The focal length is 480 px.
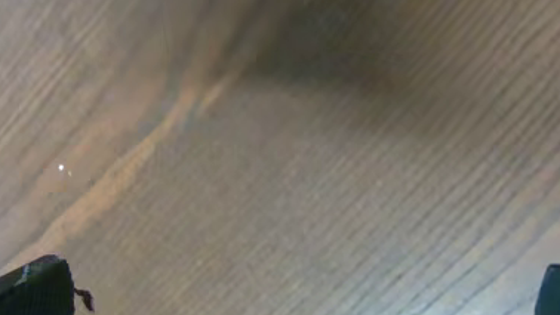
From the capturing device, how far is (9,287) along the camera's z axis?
8.3 centimetres

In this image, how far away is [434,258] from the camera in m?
0.213

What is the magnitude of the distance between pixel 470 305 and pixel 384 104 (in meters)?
0.096

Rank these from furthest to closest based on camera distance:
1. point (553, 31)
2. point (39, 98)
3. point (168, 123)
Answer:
point (39, 98), point (168, 123), point (553, 31)

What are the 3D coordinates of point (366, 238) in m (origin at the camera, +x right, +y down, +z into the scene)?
(0.040, 0.037, 0.223)

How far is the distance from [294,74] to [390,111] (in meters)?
0.050

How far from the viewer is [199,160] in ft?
0.820

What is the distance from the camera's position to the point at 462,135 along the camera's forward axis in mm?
209

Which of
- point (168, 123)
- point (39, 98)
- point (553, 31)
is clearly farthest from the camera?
point (39, 98)

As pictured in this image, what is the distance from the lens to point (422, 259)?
0.705 feet

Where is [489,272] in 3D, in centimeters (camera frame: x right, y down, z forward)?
(9.0, 4.9, 20.6)

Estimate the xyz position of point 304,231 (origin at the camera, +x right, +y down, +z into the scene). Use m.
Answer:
(0.012, 0.035, 0.232)

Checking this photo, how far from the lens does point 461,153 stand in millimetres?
209

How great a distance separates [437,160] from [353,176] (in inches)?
1.53

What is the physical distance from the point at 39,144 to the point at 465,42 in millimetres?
238

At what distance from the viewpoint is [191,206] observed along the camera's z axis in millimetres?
251

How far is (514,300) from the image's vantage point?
0.203 meters

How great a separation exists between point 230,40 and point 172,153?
66 millimetres

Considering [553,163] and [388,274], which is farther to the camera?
[388,274]

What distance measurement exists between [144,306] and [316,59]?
0.156 meters

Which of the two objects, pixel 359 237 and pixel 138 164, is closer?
pixel 359 237

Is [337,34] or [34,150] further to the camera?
[34,150]

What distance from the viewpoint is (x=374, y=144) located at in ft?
0.727
